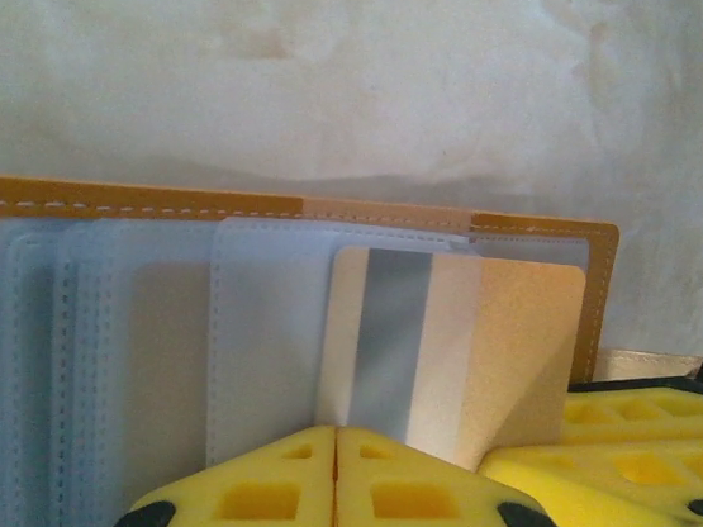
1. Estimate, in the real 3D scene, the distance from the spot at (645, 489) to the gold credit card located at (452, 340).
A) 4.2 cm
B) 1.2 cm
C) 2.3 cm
A
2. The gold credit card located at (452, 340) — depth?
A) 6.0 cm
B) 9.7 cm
B
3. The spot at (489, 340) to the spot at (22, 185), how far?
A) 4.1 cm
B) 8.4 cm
B
